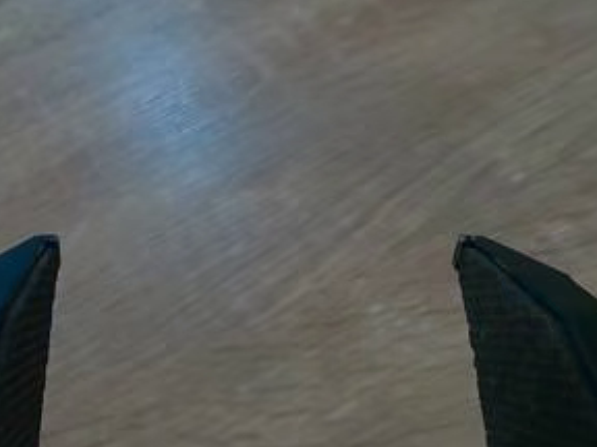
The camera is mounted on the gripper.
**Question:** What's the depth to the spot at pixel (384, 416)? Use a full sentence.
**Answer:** Relative to the camera, the spot at pixel (384, 416) sits at a depth of 6.7 inches.

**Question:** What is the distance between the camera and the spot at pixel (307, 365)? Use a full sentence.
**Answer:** The depth of the spot at pixel (307, 365) is 7.2 inches.

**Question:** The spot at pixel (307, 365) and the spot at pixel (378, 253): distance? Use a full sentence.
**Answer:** As the crow flies, the spot at pixel (307, 365) to the spot at pixel (378, 253) is 1.3 inches.

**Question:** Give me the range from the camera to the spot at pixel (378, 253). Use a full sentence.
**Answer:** The range from the camera to the spot at pixel (378, 253) is 8.0 inches.

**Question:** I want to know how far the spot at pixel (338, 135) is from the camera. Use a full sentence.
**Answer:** Measured from the camera, the spot at pixel (338, 135) is 9.4 inches away.

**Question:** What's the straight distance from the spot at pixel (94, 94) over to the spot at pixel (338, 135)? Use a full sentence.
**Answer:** From the spot at pixel (94, 94) to the spot at pixel (338, 135) it is 4.0 inches.

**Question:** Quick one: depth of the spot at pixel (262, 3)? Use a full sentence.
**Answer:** The spot at pixel (262, 3) sits 12.3 inches from the camera.

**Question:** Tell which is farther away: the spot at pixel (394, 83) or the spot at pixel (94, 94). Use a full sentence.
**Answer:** Of the spot at pixel (394, 83) and the spot at pixel (94, 94), the camera is farther from the spot at pixel (94, 94).

